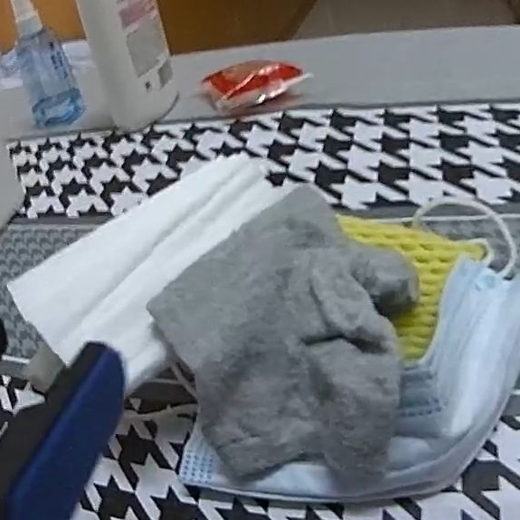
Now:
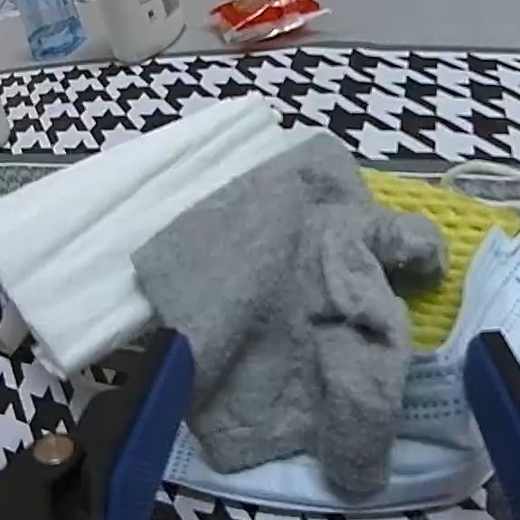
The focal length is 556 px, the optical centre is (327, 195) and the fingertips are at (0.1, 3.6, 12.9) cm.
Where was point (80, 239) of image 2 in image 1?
[109, 296]
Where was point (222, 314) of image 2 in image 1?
[219, 336]
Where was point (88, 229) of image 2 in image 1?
[115, 287]
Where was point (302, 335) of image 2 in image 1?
[297, 355]
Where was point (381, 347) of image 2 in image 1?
[376, 354]
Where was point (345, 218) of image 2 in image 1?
[327, 258]
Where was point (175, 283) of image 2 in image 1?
[180, 317]
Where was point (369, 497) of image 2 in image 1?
[366, 487]
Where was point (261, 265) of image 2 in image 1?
[251, 295]
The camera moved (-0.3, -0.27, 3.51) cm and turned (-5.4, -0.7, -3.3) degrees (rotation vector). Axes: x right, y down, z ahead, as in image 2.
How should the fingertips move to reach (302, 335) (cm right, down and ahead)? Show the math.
In image 1: (297, 355)
Lens distortion: small
Corrected for the turn = (297, 355) rotated by (5.4, 0.7, 3.3) degrees = (297, 298)
Disparity in y = 298 − 335 = -37 px
Pixels from centre = 298 − 195 = 103 px
Depth = (focal length × move down − pixels from centre × move ahead) / disparity = (556 × (-0.27) − 103 × 3.51) / (-37) = (-150.12 − 361.53) / (-37) = -511.65 / (-37) = 13.8 cm
Right of the camera = (x − centre x) × depth / focal length = (302 − 327) × 13.8 / 556 = -0.6 cm
Down from the camera = (y − centre y) × depth / focal length = (335 − 195) × 13.8 / 556 = 3.5 cm
From the fingertips = (right, down, depth) − fingertips = (-0.6, 3.5, 13.8) − (0.1, 3.6, 12.9) = (-0.7, -0.1, 0.9) cm
Would the fingertips close on that exact spot? maybe
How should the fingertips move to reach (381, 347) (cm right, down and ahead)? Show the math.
In image 1: (376, 354)
Lens distortion: small
Corrected for the turn = (376, 354) rotated by (5.4, 0.7, 3.3) degrees = (374, 301)
Disparity in y = 301 − 347 = -46 px
Pixels from centre = 301 − 195 = 106 px
Depth = (focal length × move down − pixels from centre × move ahead) / disparity = (556 × (-0.27) − 106 × 3.51) / (-46) = (-150.12 − 372.06) / (-46) = -522.18 / (-46) = 11.4 cm
Right of the camera = (x − centre x) × depth / focal length = (381 − 327) × 11.4 / 556 = 1.1 cm
Down from the camera = (y − centre y) × depth / focal length = (347 − 195) × 11.4 / 556 = 3.1 cm
From the fingertips = (right, down, depth) − fingertips = (1.1, 3.1, 11.4) − (0.1, 3.6, 12.9) = (1.0, -0.5, -1.5) cm
Would the fingertips close on that exact spot? yes
